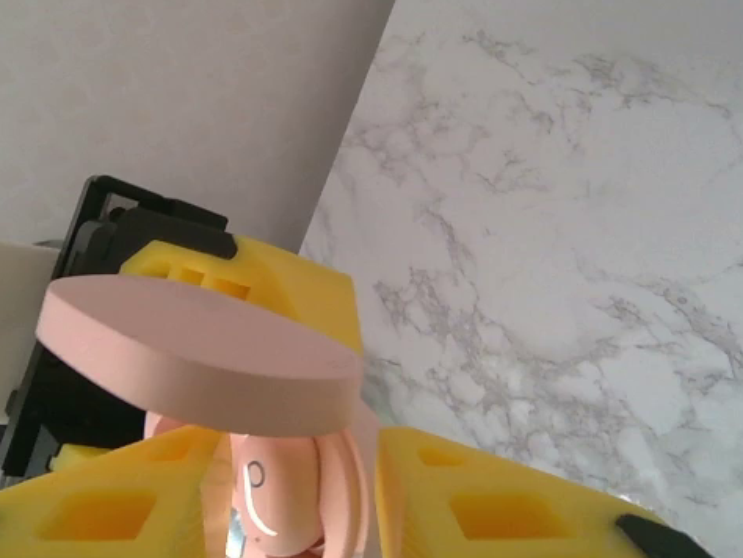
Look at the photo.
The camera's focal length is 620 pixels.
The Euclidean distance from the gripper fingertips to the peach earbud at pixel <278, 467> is 0.3 inches.
